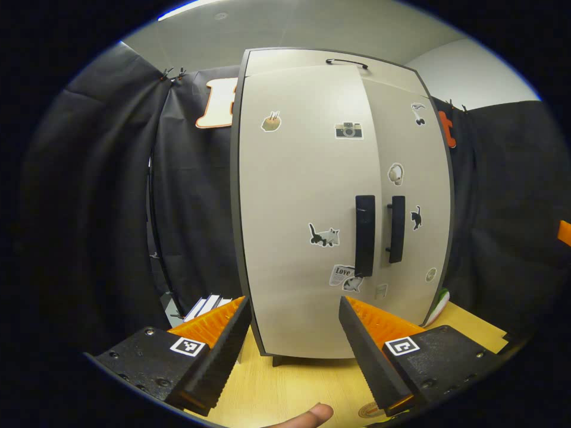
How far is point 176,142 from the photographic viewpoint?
64.8cm

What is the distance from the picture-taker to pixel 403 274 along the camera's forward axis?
1.214 feet

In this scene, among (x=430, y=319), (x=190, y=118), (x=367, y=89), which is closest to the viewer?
(x=367, y=89)

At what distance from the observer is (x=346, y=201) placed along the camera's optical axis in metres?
0.353

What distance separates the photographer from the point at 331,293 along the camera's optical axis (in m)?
0.372

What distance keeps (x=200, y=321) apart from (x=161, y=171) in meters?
0.745

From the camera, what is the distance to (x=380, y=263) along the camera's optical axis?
36.6 centimetres

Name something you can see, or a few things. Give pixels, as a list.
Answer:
- round patterned disc [370, 410]

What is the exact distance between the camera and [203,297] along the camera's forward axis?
2.432 feet

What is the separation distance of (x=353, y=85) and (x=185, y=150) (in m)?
0.656

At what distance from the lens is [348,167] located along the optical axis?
0.346 m

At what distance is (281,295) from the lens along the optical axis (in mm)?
375

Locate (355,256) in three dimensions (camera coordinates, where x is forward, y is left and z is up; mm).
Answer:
(362, -142, -99)

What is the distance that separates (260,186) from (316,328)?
1.297ft

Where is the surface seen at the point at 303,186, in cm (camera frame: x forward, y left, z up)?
(35.1, -3.3, 5.8)

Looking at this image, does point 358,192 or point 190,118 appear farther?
point 190,118

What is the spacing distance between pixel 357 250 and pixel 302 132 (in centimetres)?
28.1
